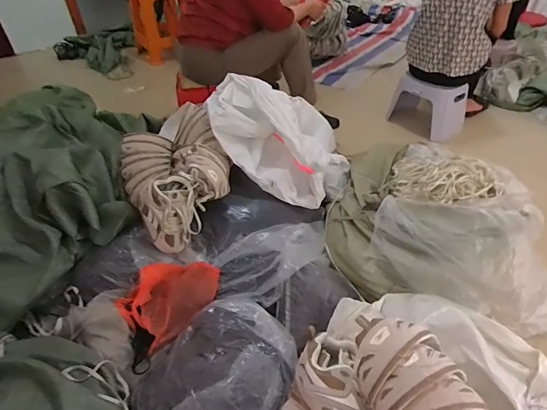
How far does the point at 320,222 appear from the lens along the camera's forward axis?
4.126 ft

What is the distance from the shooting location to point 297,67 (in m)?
1.722

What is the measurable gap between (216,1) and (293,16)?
32.9 cm

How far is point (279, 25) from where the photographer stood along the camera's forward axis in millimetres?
1582

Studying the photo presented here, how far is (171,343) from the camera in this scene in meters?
0.891

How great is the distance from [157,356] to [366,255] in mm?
627

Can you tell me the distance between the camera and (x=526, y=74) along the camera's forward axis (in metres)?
2.146

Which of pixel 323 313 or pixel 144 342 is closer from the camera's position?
pixel 144 342

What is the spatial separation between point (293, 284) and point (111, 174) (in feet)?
2.265

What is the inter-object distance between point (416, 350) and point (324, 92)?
1884mm

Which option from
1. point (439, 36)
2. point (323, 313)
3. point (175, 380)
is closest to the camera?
point (175, 380)

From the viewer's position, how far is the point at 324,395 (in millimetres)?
618

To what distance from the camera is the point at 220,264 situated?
1100 mm

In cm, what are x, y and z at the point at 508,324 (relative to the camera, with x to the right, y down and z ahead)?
(62.2, 31.7, 98.2)

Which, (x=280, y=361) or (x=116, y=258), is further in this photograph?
(x=116, y=258)

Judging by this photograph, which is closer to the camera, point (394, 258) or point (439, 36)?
point (394, 258)

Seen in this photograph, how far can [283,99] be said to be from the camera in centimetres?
122.0

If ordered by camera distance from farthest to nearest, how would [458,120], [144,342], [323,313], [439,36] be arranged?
[458,120], [439,36], [323,313], [144,342]

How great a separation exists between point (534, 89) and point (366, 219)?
155.7cm

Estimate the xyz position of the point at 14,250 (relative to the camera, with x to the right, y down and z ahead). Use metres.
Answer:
(-0.760, 0.133, 1.088)

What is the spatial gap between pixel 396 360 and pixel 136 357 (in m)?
0.596

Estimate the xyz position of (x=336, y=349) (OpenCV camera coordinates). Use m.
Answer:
(0.121, 0.279, 0.715)

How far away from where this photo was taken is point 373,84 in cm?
238.0
